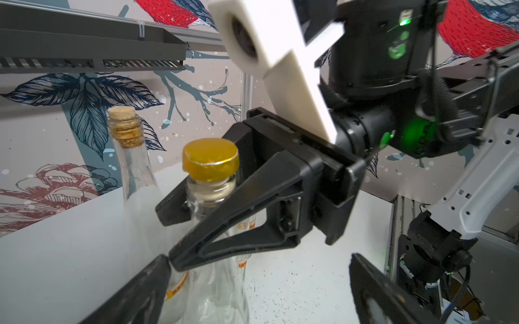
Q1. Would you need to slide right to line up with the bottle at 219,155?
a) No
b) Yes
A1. a)

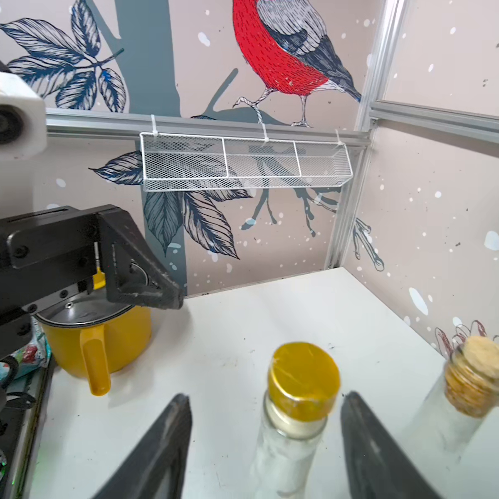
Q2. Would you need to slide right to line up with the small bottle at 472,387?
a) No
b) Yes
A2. b)

